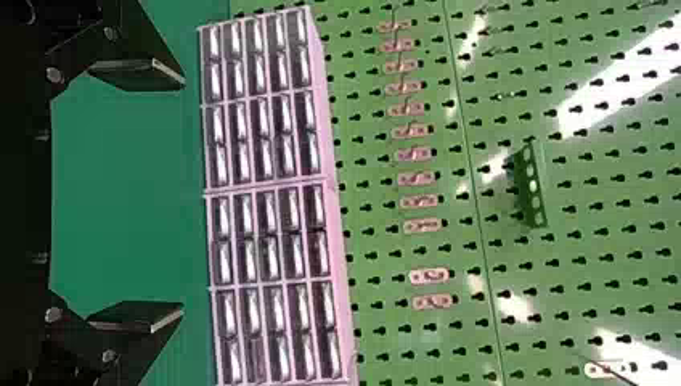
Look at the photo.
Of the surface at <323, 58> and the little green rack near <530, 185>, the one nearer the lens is the little green rack near <530, 185>.
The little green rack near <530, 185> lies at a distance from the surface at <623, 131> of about 229 millimetres.
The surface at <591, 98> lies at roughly 691 millimetres from the camera.
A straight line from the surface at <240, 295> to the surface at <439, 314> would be 380 millimetres long.
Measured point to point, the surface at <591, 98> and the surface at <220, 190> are 744 millimetres apart.
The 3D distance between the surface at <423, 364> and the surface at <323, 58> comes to 660 millimetres.
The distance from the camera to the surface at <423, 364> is 670 millimetres.
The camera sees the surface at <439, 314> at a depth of 678 millimetres.
